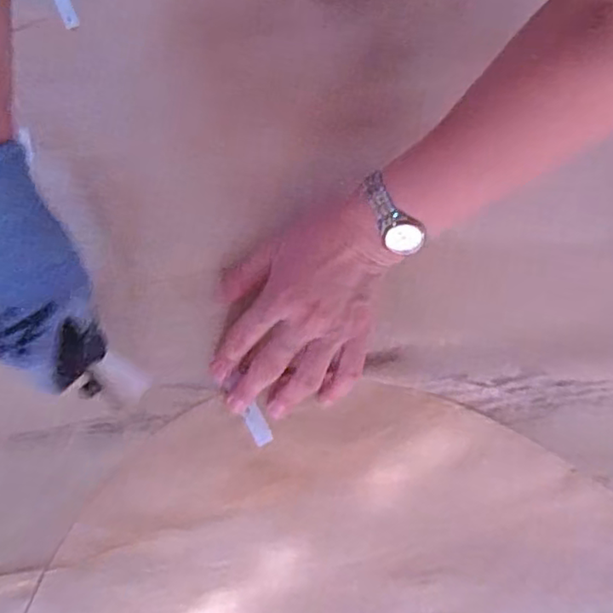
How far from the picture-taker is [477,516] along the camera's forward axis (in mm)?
482

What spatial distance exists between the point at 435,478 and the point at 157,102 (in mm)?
362

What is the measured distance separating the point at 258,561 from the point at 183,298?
18.5 cm

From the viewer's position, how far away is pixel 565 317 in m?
0.492

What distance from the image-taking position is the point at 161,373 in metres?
0.463

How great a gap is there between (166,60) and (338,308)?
0.268m

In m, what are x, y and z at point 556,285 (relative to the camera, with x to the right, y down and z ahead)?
(0.187, -0.026, 0.492)

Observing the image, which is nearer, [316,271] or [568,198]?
[316,271]

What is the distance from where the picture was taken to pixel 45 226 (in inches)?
13.93

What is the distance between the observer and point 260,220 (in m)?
0.464

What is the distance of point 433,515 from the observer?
480mm

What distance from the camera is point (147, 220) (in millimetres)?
470

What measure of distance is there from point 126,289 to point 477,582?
0.313 meters

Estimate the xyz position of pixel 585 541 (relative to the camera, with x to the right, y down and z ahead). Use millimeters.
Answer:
(185, 146, 493)

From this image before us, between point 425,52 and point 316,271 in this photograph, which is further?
point 425,52

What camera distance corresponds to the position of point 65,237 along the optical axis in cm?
36.7

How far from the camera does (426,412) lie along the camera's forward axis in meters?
0.482

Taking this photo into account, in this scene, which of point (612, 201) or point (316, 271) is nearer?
point (316, 271)

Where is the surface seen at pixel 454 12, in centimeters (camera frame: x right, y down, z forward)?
(13.0, -26.1, 49.5)

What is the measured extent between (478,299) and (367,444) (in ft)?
0.444

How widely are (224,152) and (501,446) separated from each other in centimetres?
29.9
